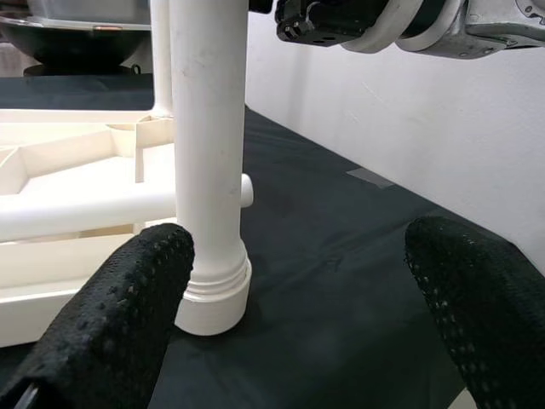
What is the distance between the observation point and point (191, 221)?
0.632 feet

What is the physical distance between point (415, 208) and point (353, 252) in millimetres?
152

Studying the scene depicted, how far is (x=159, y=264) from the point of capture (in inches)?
3.03

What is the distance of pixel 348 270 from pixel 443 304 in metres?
0.210

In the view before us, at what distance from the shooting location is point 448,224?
0.288 feet

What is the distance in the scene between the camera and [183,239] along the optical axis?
95mm

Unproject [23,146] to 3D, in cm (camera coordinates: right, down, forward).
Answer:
(-24.7, -5.5, 33.1)

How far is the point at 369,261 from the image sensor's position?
11.90 inches

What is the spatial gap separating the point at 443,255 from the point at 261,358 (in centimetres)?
15.4

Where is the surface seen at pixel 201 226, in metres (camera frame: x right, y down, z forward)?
(-0.043, 0.013, 0.193)

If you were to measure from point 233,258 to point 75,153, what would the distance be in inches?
10.22

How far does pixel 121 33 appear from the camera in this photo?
32.66 inches

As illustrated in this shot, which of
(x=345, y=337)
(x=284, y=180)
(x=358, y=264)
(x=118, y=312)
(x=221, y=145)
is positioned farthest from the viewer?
(x=284, y=180)

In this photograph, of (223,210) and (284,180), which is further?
(284,180)

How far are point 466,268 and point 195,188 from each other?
0.461 ft

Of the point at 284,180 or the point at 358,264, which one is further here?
the point at 284,180

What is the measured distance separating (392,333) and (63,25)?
0.925m

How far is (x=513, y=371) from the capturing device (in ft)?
0.199

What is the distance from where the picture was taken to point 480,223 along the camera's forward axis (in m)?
0.401

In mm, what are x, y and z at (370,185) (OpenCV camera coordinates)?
(124, -23, 463)

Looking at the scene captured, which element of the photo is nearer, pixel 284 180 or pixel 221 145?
pixel 221 145

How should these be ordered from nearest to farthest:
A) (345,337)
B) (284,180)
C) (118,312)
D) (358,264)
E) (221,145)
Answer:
1. (118,312)
2. (221,145)
3. (345,337)
4. (358,264)
5. (284,180)

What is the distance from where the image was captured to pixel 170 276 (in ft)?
0.270
